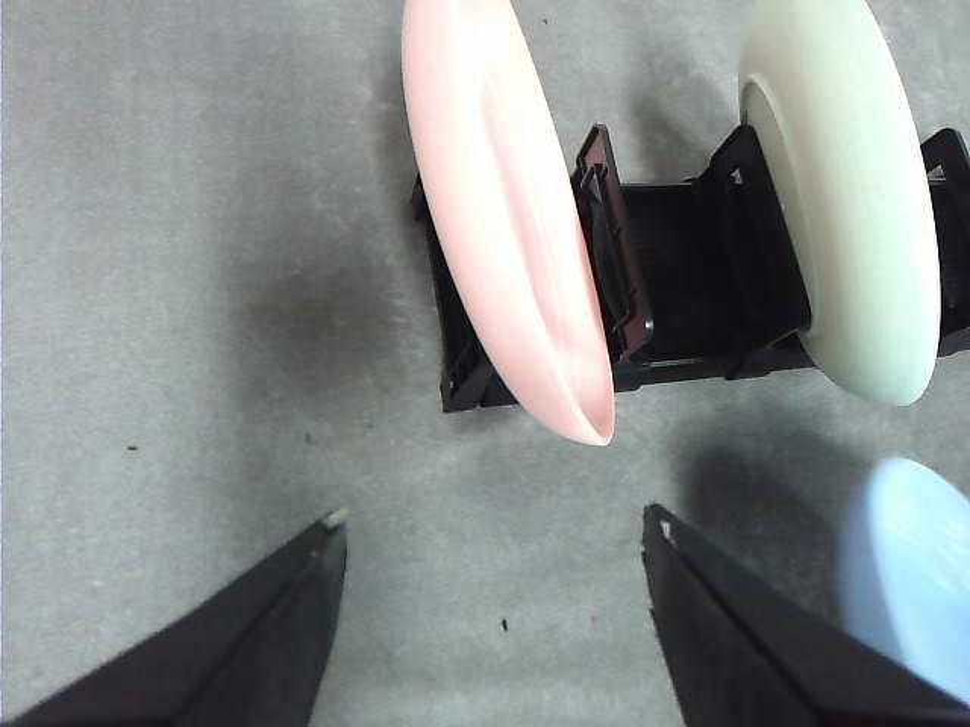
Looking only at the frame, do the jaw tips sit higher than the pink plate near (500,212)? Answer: No.
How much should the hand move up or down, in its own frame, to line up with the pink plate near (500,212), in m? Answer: Up: 0.046 m.
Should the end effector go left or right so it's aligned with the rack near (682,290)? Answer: Right.
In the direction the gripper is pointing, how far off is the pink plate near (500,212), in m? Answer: 0.075 m.
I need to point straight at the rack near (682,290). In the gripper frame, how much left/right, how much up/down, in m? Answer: Right: 0.104 m, down: 0.026 m.
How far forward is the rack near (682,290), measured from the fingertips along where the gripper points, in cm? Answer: 27.3 cm.
